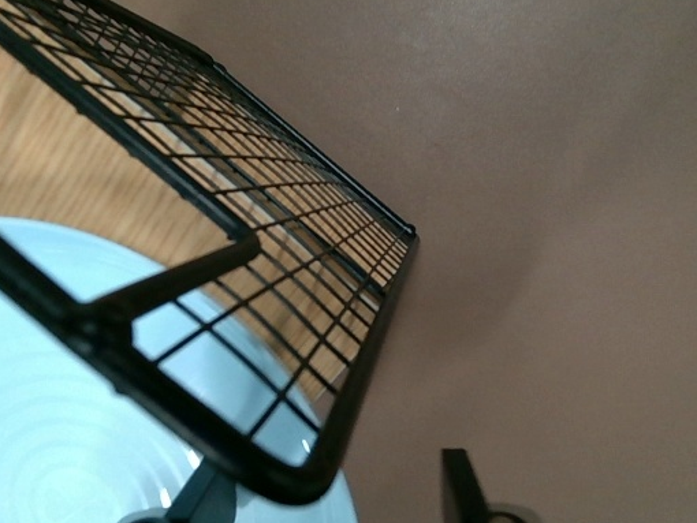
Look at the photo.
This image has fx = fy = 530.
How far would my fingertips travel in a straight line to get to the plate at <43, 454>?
about 8.9 centimetres
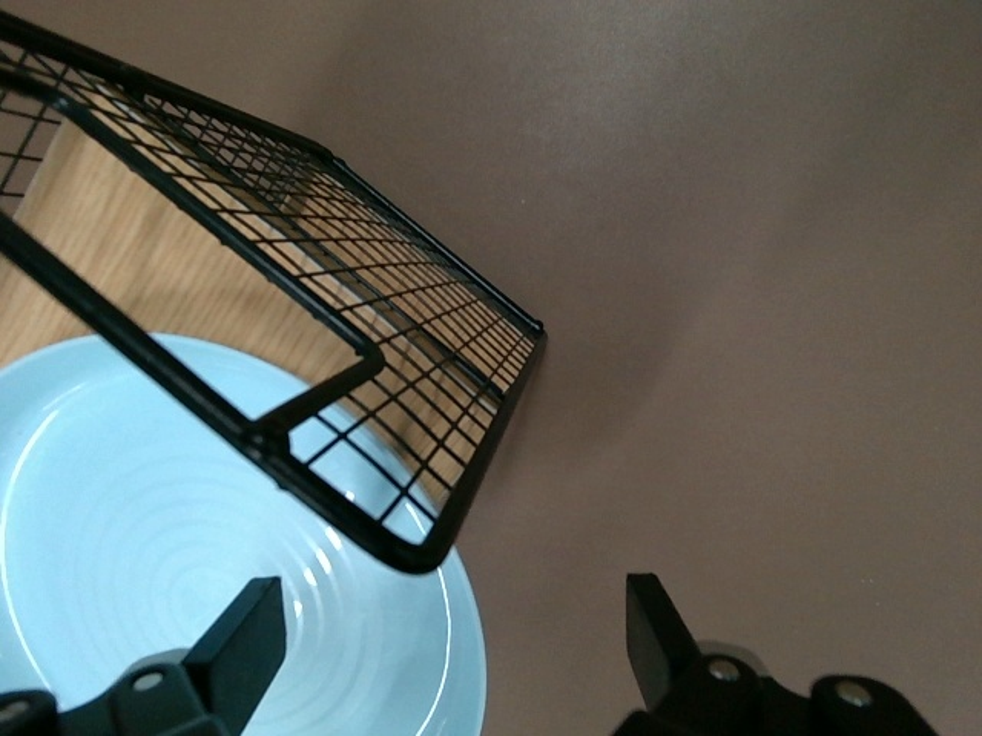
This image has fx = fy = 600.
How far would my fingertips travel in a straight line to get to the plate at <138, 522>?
about 10.5 centimetres
